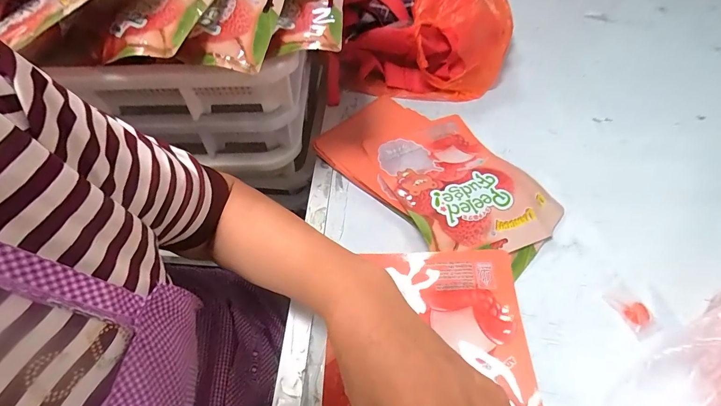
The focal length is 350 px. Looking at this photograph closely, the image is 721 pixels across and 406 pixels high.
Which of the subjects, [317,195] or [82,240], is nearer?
[82,240]

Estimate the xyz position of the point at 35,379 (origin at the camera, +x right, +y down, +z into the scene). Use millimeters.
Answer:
(-156, 85, 169)

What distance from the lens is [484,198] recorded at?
40.8 cm

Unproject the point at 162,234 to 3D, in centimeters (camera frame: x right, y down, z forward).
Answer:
(-15.1, 2.4, 26.8)

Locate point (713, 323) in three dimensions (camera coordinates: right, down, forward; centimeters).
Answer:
(29.3, 10.0, 29.2)

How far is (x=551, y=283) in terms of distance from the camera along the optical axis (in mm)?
382

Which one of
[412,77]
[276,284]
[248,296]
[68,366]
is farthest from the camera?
[412,77]

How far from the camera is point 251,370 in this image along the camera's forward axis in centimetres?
34.6

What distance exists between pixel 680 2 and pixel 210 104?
855mm

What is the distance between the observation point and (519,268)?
15.27 inches

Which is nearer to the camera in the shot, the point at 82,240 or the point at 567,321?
the point at 82,240

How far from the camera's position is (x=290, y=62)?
0.35m

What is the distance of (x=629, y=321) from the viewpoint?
35.1cm

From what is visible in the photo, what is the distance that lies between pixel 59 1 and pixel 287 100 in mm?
211

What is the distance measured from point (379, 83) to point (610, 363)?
1.534ft

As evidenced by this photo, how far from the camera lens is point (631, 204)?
438 millimetres

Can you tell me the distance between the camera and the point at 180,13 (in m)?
0.32

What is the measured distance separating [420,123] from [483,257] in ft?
0.81

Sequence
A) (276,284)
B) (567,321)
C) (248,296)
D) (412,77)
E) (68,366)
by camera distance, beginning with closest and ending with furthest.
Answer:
1. (68,366)
2. (276,284)
3. (567,321)
4. (248,296)
5. (412,77)

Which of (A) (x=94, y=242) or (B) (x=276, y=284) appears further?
(B) (x=276, y=284)

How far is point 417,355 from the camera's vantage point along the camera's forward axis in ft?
0.65

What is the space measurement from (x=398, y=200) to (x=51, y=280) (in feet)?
1.04

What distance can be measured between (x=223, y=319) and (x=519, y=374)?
275 millimetres
